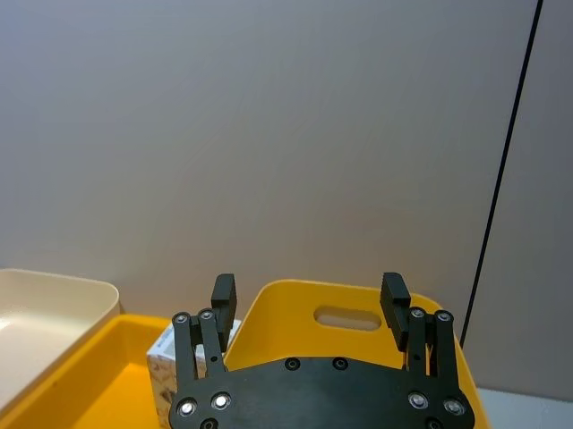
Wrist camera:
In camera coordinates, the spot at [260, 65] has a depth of 343mm.
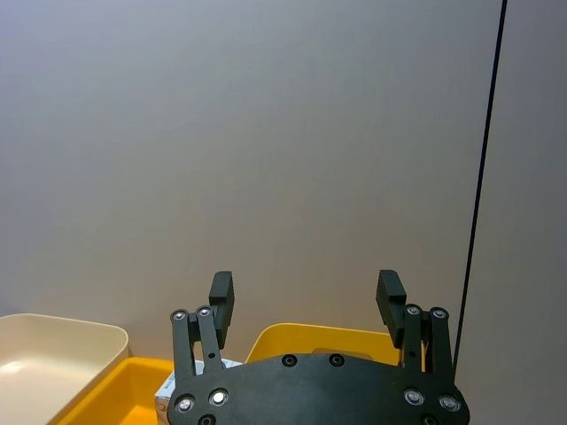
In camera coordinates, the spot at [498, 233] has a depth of 367mm.
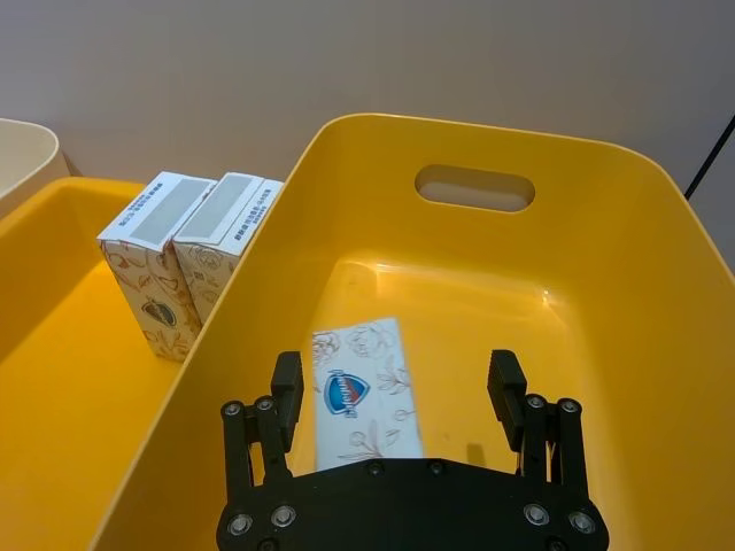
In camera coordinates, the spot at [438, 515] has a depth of 108mm.
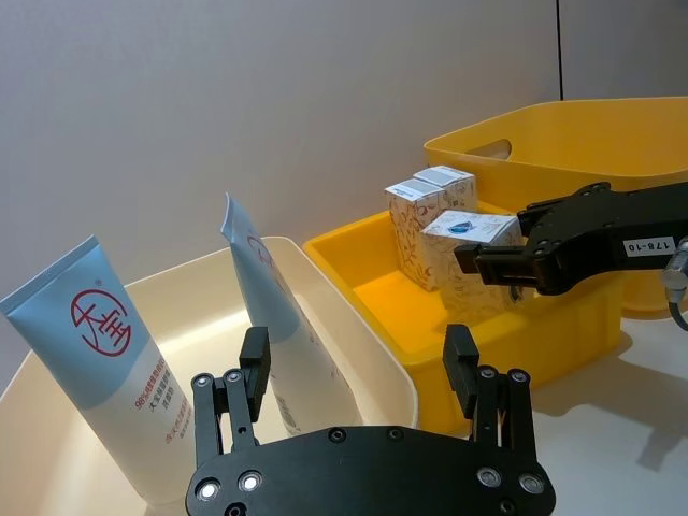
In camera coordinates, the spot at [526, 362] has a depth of 267mm.
